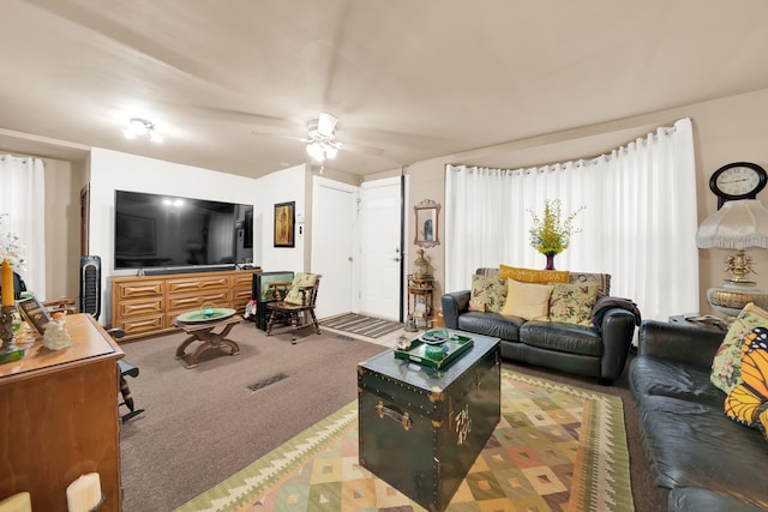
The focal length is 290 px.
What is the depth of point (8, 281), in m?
1.068
